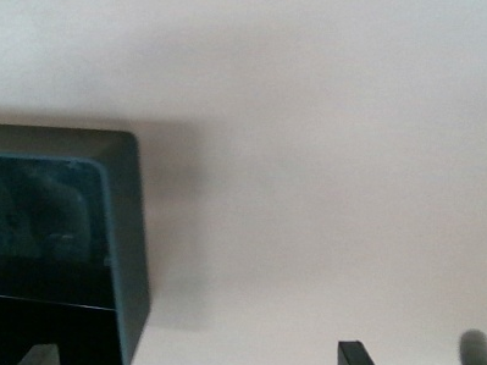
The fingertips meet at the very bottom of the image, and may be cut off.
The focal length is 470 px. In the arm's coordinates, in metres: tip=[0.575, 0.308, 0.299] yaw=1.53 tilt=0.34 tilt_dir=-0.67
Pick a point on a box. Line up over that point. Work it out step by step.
Box: pixel (129, 237)
Spot straight below the gripper: (281, 118)
Offset right in the picture ≈ -0.131 m
Offset up in the picture ≈ -0.099 m
Picture right, in the arm's axes = (cos(yaw), sin(yaw)) = (cos(1.53), sin(1.53)) = (0.041, 0.999)
Picture up, in the arm's axes = (-sin(yaw), cos(yaw)) = (-0.999, 0.041)
Move = offset right × picture right + offset up × picture up = -0.131 × (0.041, 0.999) + (-0.099) × (-0.999, 0.041) = (0.094, -0.135) m
New position = tip + move = (0.575, 0.308) + (0.094, -0.135) = (0.669, 0.173) m
Distance to move = √(0.094² + (-0.135)²) = 0.165 m
Lined up already (within 0.02 m)? 0.165 ≥ 0.02, so no
